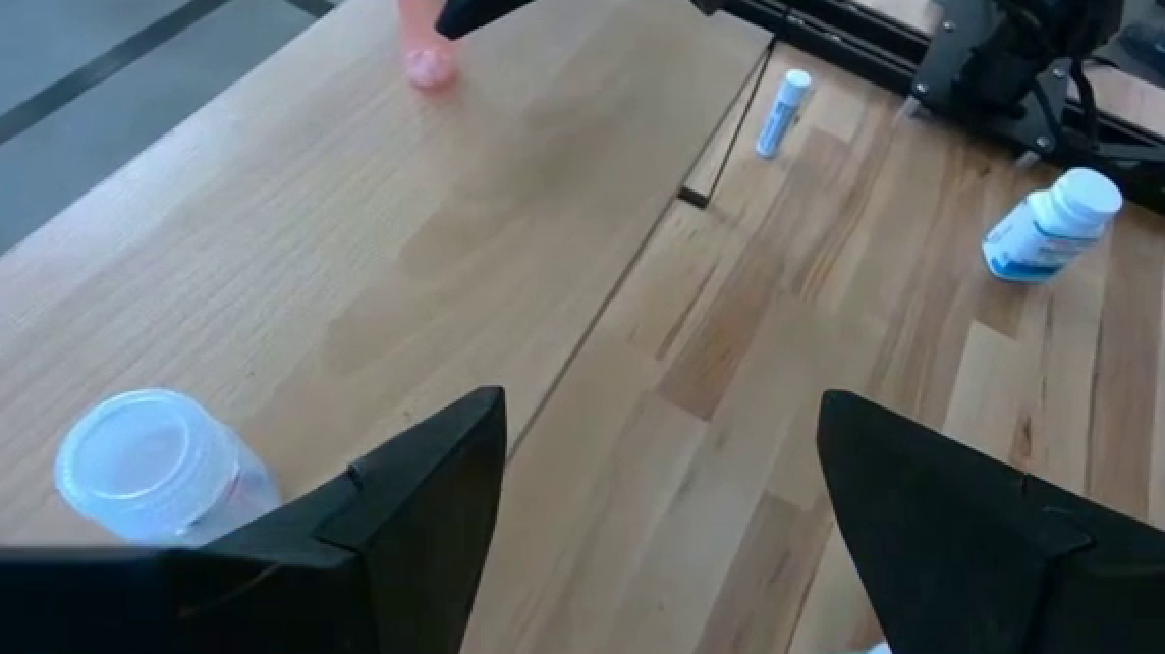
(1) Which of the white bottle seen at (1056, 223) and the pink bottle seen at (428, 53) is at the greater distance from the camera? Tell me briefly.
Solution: That would be the white bottle.
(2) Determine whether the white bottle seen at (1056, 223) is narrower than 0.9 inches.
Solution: no
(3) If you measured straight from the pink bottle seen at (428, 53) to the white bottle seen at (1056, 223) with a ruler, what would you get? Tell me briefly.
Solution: Estimated: 16.1 inches.
